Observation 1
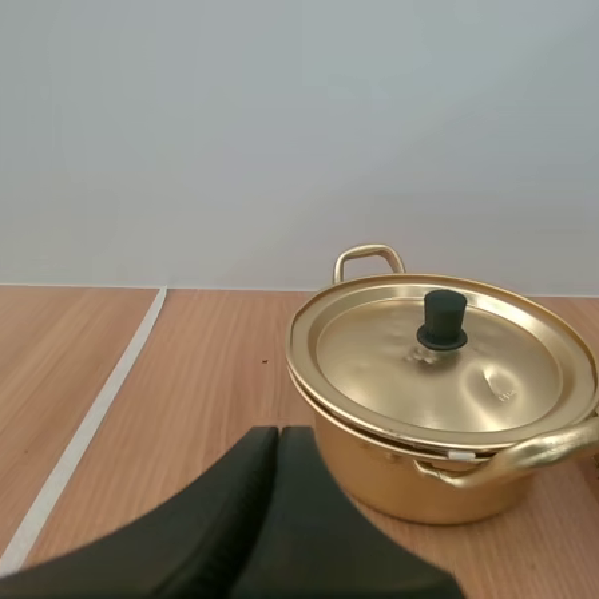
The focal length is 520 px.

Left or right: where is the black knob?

right

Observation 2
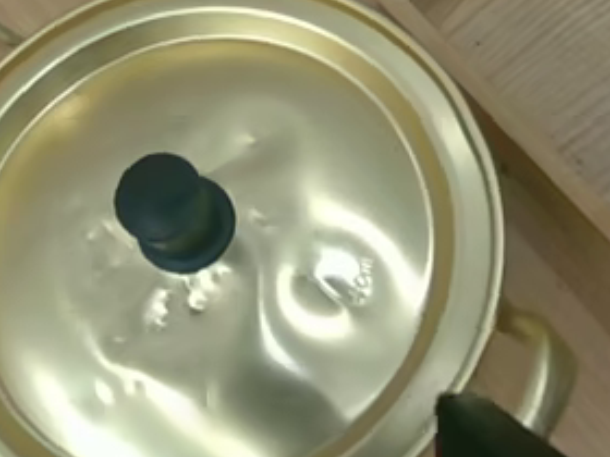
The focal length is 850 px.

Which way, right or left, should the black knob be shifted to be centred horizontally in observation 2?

right

